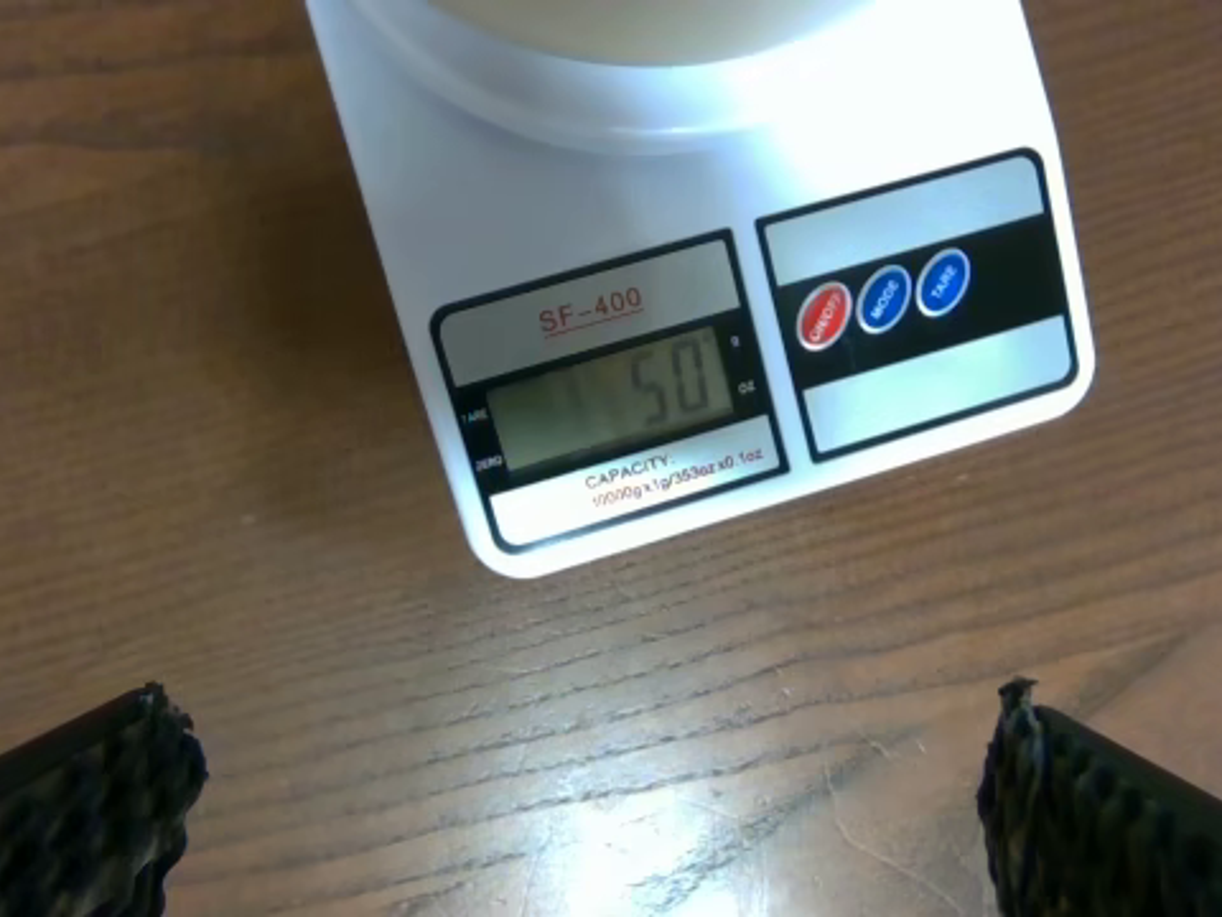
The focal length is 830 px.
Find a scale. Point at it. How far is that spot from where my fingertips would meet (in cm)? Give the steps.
Where the fingertips would meet: at (588, 753), depth ≈ 9.5 cm
Scale: at (729, 258), depth ≈ 17.7 cm
Ahead = object depth - fingertip depth = 17.7 - 9.5 = 8.2 cm
Right of the fingertips ≈ 2.9 cm
Down from the fingertips ≈ -7.7 cm
Total distance = √(ahead² + right² + down²) = √(8.2² + 2.9² + (-7.7)²) = 11.6 cm
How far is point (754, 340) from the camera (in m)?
0.180
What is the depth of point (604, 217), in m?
0.173
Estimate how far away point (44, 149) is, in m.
0.184
